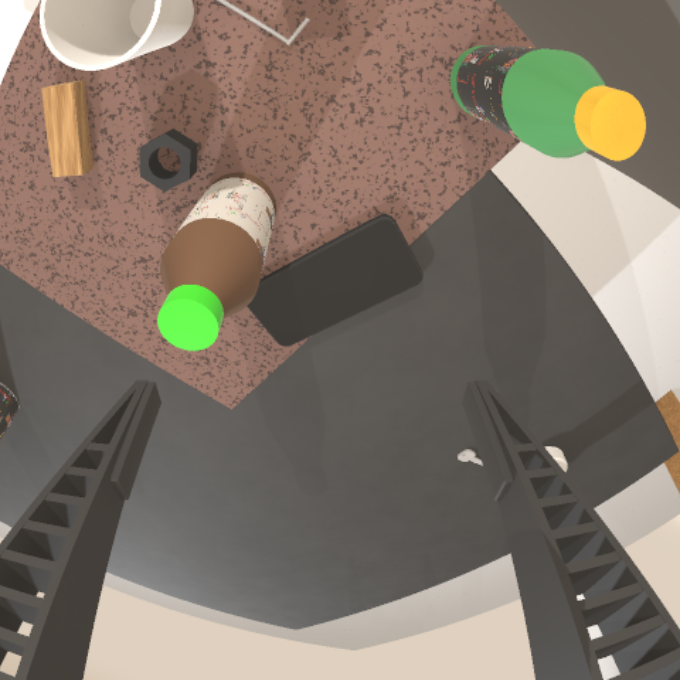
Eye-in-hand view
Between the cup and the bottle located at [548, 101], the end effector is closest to the bottle.
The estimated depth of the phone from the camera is 349 mm.
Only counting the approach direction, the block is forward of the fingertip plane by 215 mm.
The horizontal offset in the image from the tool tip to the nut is 112 mm to the left.
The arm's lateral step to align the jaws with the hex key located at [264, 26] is 32 mm to the left.
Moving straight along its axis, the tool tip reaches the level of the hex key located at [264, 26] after 228 mm.
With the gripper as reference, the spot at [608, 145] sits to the right.
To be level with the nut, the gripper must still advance 225 mm.
